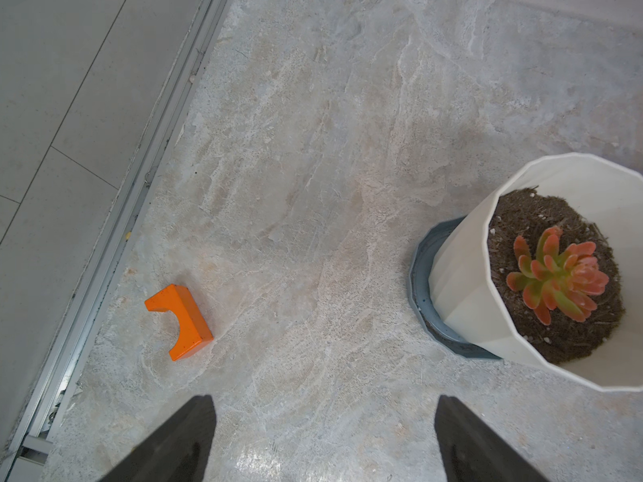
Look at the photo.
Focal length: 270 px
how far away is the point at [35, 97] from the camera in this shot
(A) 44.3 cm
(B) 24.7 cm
B
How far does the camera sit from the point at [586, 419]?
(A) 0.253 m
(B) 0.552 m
A
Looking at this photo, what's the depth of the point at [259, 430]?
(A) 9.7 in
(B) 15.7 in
A
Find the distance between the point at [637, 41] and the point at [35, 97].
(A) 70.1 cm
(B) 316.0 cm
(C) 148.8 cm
A
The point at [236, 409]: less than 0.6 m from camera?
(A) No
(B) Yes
B
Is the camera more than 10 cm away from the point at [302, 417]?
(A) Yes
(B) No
A
